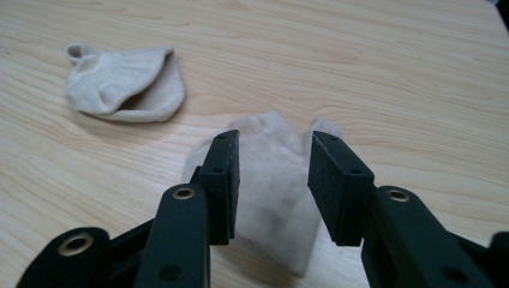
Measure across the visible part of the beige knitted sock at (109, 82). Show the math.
Real size ≈ 8.4 cm
Endpoints: (66, 81), (182, 85)
Size in pixels = √((182 - 66)² + (85 - 81)²) = 116 px
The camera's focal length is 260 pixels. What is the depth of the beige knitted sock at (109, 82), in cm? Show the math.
Depth = focal length · real size / size in pixels = 260 · 8.4 / 116 = 18.8 cm
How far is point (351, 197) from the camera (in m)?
0.076
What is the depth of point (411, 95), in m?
0.225
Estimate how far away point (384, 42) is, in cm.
27.7
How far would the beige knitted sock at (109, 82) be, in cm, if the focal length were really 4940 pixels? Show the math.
Depth = focal length · real size / size in pixels = 4940 · 8.4 / 116 = 357.7 cm
